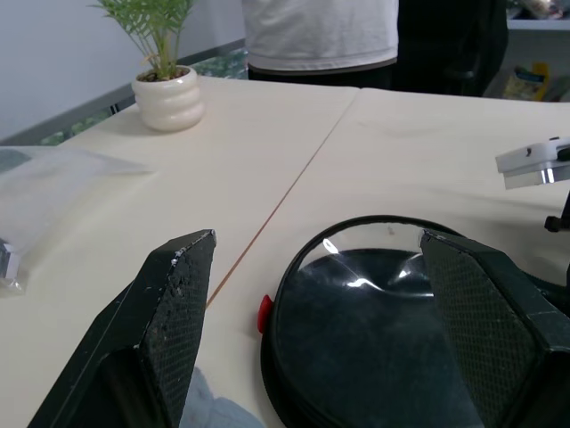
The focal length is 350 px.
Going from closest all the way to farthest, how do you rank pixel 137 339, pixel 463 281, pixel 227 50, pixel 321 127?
pixel 137 339
pixel 463 281
pixel 321 127
pixel 227 50

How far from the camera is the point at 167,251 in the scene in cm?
7.9

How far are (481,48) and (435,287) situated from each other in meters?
1.111

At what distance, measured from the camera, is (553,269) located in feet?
0.904

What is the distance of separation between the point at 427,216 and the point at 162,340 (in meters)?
0.316

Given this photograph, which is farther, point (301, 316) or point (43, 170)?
point (43, 170)

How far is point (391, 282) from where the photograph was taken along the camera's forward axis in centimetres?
26.6

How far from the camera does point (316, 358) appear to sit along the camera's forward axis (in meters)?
0.219

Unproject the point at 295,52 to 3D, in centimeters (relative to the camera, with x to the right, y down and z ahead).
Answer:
(2.3, -38.5, 82.0)

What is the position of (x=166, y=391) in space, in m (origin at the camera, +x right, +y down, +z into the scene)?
(-0.022, 0.033, 0.066)

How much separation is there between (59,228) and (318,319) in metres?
0.290

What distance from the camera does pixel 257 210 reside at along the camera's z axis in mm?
365

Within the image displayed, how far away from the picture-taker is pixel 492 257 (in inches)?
2.95

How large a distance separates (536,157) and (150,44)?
1.627 feet

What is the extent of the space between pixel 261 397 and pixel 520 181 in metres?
0.229

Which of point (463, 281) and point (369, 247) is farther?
point (369, 247)

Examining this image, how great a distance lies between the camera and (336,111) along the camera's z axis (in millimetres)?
571

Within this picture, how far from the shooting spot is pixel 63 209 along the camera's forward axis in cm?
37.4

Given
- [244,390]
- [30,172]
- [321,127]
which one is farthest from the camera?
[321,127]

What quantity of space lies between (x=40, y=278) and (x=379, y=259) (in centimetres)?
29.4

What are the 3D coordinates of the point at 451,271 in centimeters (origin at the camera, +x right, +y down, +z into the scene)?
(4.0, 1.3, 8.4)

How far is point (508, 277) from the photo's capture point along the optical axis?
0.227 ft

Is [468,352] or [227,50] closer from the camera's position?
[468,352]
